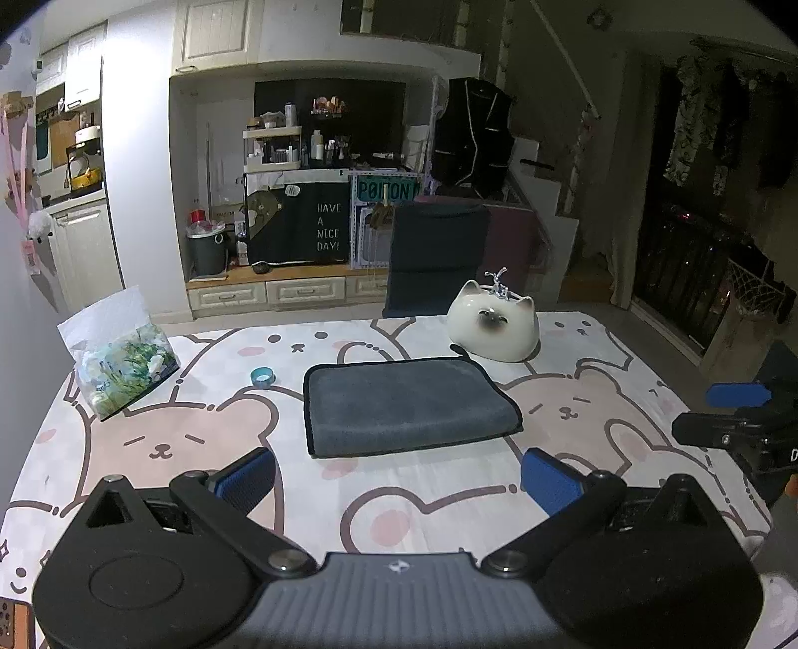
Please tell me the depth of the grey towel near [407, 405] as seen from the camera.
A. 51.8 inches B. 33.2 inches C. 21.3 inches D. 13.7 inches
C
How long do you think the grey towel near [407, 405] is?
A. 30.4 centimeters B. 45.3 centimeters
A
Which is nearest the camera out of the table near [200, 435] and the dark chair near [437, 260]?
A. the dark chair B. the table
B
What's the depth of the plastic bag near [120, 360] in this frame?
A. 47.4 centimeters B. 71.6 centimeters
A
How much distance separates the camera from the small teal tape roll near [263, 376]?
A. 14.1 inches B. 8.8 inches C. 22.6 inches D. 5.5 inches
C
